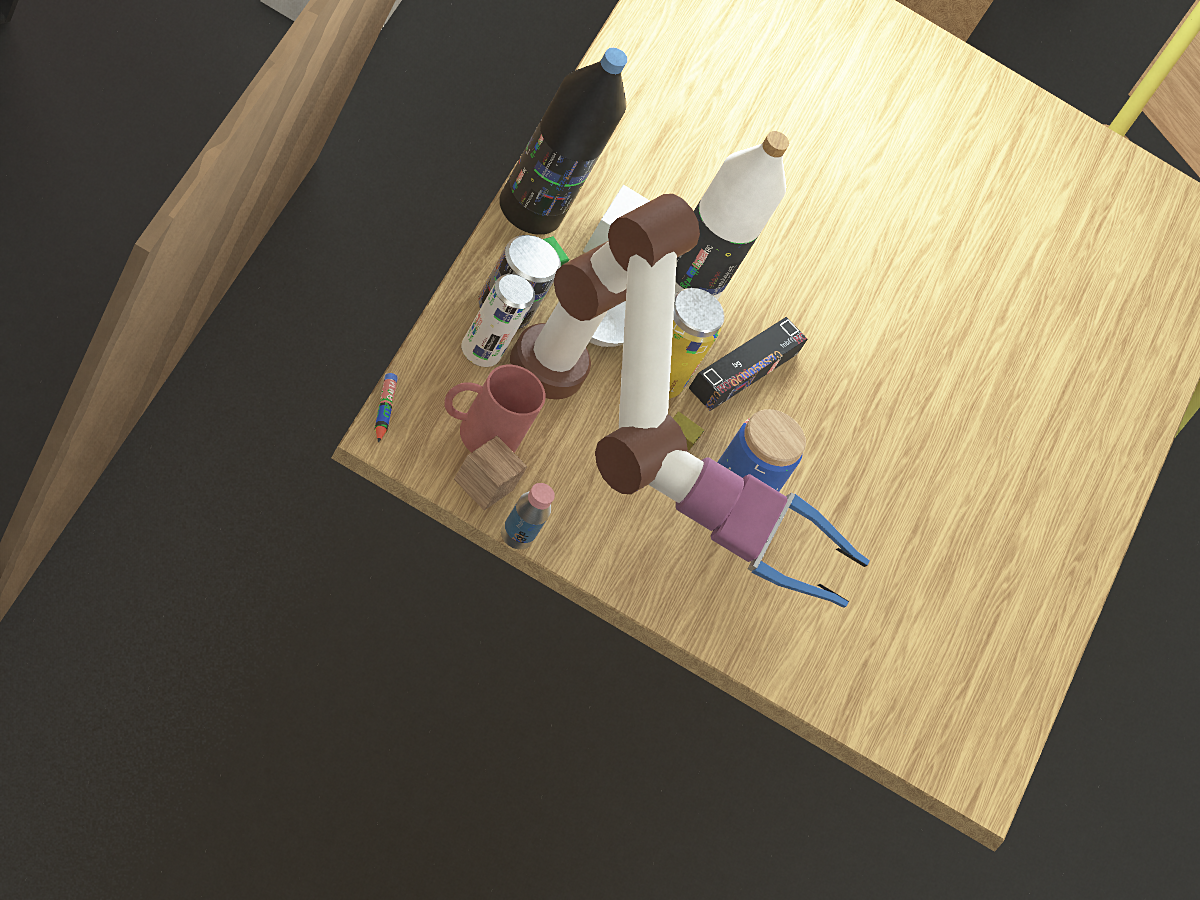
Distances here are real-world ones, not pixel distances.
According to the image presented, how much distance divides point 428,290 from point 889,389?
124.1 centimetres

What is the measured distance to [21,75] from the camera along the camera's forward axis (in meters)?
6.390

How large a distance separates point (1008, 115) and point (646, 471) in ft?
3.839

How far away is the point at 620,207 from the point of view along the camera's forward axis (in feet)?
17.434

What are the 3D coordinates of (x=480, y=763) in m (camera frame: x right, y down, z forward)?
(-0.174, 0.455, 5.955)

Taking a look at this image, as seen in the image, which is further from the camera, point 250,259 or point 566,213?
point 250,259

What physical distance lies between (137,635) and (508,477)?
104.8 centimetres

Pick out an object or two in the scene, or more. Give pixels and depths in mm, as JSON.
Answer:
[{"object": "can", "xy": [498, 320], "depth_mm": 5087}, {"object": "marker", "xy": [385, 405], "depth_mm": 5051}]

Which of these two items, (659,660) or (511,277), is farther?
(659,660)

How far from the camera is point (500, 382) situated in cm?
507.1

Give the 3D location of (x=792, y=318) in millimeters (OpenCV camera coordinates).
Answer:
(254, -173, 5407)

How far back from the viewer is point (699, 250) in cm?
525.7

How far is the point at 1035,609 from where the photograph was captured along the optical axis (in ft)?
17.285

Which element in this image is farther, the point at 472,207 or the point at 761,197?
the point at 472,207

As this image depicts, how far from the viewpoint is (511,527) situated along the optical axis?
499.6 cm

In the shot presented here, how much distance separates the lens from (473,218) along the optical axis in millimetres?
6562

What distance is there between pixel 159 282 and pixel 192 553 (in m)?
0.854

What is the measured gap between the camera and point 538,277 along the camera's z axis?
5135 millimetres
